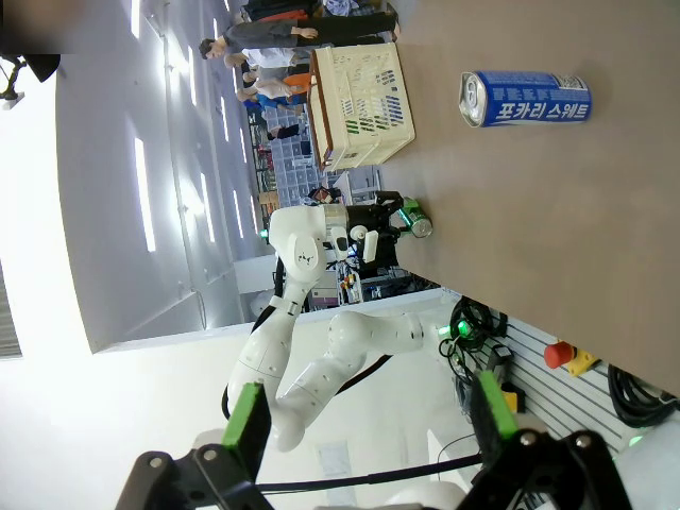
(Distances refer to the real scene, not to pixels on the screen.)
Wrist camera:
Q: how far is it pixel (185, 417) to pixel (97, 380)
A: approx. 0.43 m
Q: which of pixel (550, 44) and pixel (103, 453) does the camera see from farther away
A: pixel (103, 453)
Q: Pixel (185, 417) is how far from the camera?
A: approx. 1.31 m
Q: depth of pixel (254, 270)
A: approx. 5.03 m
